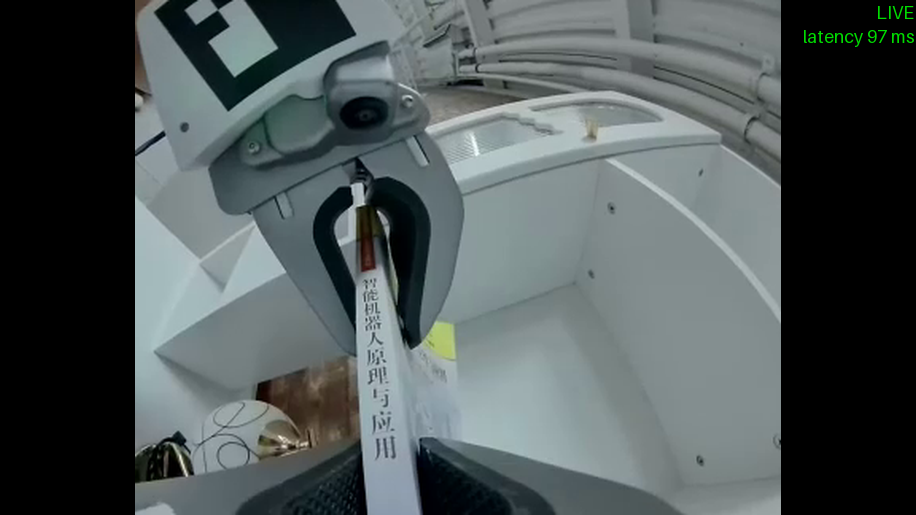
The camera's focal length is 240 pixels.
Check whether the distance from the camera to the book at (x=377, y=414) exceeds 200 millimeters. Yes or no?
No.
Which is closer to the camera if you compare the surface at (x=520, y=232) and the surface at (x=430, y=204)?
The surface at (x=430, y=204).
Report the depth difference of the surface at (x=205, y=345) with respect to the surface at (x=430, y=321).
Approx. 139 millimeters.
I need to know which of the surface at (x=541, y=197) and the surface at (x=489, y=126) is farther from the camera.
The surface at (x=489, y=126).
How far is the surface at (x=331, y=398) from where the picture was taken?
Approx. 415 millimeters.
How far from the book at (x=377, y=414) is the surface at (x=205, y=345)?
Approx. 470 millimeters.
